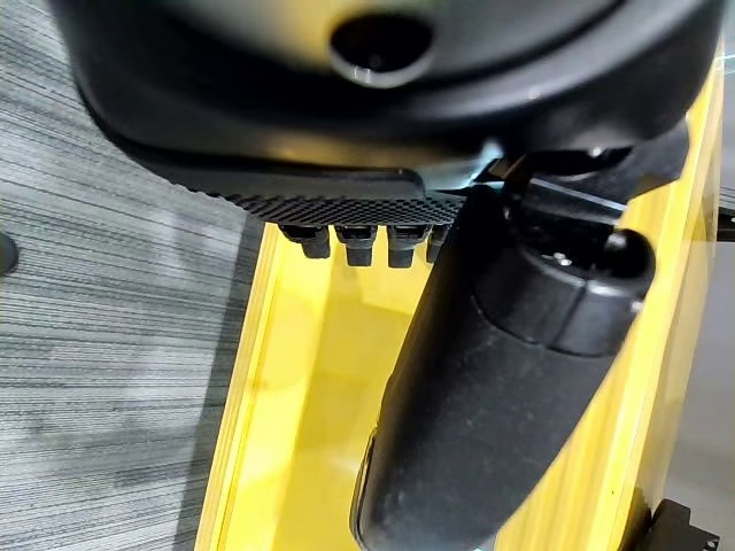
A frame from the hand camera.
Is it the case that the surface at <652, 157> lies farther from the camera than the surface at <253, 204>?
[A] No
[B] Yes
A
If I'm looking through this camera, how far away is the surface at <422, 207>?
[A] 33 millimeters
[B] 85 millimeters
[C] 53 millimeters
B
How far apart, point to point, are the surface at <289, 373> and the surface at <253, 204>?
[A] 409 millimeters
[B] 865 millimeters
A
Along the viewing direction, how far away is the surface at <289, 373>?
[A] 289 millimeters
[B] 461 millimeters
B
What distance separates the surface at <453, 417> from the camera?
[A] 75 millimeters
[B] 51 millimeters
A
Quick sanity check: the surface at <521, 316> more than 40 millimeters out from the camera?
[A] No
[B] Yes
B
